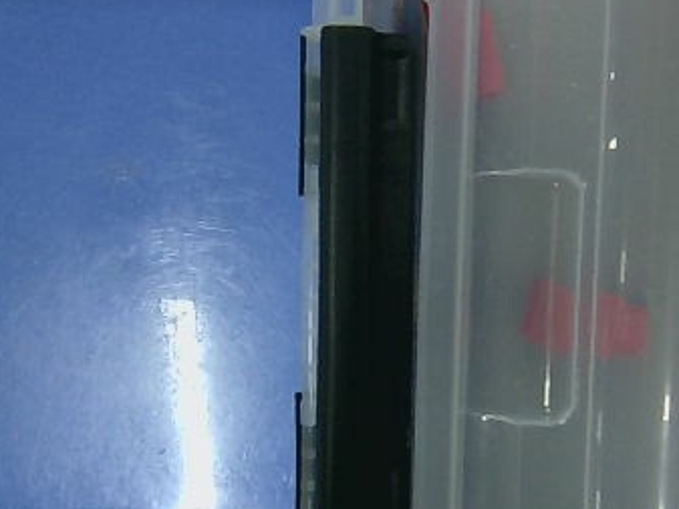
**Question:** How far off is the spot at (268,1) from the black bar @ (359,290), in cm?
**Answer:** Around 22.4 centimeters.

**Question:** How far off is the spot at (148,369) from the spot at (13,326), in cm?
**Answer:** Around 7.3 centimeters.

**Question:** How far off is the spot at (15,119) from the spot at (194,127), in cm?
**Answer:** Around 9.1 centimeters.

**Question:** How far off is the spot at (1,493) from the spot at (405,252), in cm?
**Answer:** Around 29.6 centimeters.

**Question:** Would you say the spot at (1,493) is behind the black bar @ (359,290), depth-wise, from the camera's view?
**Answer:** yes

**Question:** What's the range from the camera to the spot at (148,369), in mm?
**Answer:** The camera is 490 millimeters from the spot at (148,369).

